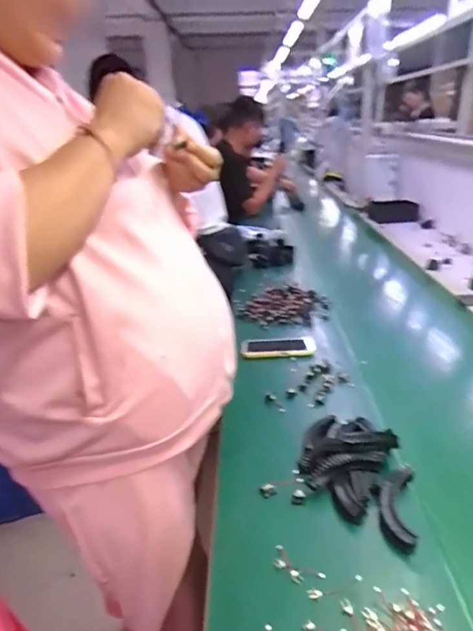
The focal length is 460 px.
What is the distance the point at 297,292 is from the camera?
143.4cm

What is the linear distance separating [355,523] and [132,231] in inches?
19.10

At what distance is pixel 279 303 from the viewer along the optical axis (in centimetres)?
138.0

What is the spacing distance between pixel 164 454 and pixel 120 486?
0.280 feet

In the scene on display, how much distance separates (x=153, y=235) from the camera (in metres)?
0.64

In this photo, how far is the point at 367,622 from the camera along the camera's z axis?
43.9cm

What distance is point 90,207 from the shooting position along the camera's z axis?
23.16 inches

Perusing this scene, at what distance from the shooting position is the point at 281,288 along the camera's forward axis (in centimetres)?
148.1

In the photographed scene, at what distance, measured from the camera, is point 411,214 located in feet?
8.46

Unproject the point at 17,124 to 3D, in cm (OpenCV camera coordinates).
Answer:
(-28.9, -23.9, 71.5)

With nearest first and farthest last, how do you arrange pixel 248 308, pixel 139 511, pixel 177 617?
1. pixel 139 511
2. pixel 177 617
3. pixel 248 308

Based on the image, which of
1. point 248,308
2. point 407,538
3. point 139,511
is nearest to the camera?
point 407,538

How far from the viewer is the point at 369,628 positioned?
0.43 metres

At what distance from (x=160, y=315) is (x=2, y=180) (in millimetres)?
216

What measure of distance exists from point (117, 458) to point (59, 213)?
0.32 meters

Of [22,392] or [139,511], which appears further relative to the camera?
[139,511]

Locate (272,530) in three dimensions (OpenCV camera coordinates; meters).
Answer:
(0.051, 0.307, 0.599)

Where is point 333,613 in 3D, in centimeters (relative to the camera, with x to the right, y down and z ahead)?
(11.1, 34.5, 46.1)

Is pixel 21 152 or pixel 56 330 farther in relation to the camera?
pixel 21 152

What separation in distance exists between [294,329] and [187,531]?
69.1 centimetres

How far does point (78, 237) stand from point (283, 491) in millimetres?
437

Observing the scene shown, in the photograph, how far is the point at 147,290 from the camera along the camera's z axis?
1.999 ft
